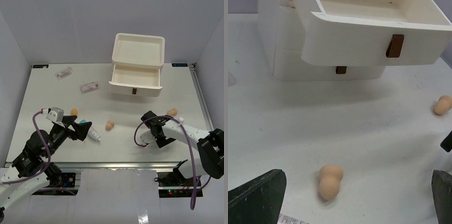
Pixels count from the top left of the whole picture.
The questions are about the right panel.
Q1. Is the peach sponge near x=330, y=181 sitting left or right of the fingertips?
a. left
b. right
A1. a.

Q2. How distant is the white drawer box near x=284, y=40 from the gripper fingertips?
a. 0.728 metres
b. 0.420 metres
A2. b.

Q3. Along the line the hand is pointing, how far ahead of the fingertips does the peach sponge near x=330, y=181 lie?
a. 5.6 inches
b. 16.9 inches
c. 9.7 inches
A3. a.

